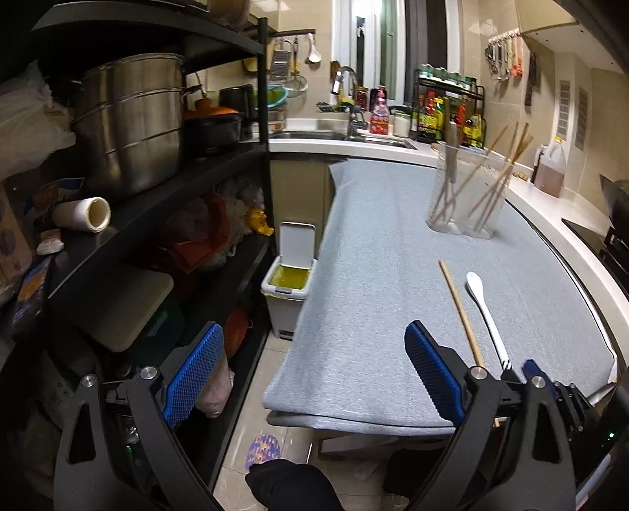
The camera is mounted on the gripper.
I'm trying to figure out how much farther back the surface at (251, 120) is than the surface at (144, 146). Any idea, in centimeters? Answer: 44.1 centimeters
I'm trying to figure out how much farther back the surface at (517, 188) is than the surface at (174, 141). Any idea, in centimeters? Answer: 11.3 centimeters
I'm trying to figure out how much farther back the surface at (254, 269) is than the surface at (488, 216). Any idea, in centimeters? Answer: 48.1 centimeters
